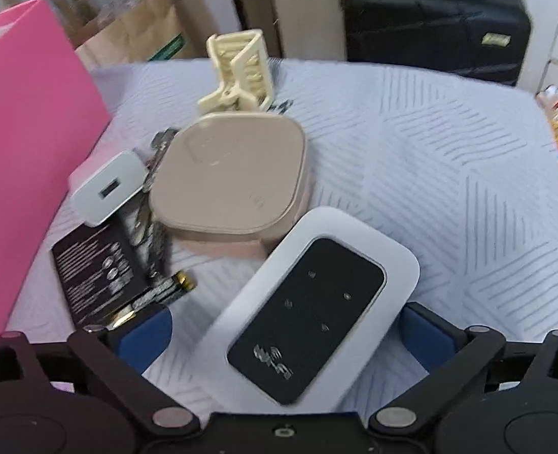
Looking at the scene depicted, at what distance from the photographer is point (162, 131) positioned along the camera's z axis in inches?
9.00

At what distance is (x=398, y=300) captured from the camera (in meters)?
0.14

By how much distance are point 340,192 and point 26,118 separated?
0.18 m

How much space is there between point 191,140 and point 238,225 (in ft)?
0.18

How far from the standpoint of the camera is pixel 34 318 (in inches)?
6.80

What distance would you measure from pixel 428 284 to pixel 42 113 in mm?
226

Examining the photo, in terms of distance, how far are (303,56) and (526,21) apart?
600 mm

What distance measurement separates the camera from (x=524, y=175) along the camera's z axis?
17.3cm

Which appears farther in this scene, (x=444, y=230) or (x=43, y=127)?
(x=43, y=127)

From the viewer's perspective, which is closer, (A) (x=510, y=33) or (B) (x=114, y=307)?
(B) (x=114, y=307)

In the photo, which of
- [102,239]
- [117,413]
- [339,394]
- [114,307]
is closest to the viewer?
[117,413]

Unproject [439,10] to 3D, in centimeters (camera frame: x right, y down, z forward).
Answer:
(26.7, -36.0, 51.3)

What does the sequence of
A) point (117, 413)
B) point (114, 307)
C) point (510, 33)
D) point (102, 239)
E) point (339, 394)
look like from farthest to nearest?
point (510, 33) > point (102, 239) > point (114, 307) > point (339, 394) > point (117, 413)

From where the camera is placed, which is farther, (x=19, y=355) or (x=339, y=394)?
(x=339, y=394)

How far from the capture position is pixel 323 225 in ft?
0.52

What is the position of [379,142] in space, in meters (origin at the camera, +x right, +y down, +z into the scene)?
(0.054, -0.046, 0.197)

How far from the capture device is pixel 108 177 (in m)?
0.18

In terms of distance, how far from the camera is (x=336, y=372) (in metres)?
0.13

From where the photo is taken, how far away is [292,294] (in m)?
0.14

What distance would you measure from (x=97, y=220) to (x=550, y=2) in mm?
935

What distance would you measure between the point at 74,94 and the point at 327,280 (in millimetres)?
194

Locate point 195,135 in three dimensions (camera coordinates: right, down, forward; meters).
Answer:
(-0.041, -0.045, 0.179)

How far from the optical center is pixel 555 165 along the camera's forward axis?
17.3 cm
